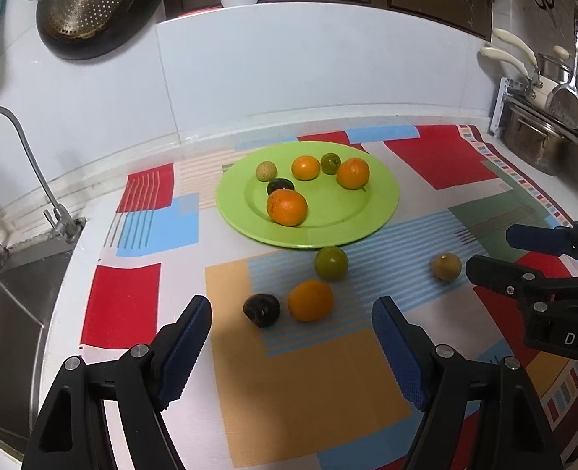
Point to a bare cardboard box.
No bare cardboard box in view, so I can't say.

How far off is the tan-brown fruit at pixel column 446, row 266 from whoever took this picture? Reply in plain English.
Somewhere near 20 centimetres.

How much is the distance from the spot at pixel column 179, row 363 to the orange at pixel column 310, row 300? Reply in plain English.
12 centimetres or so.

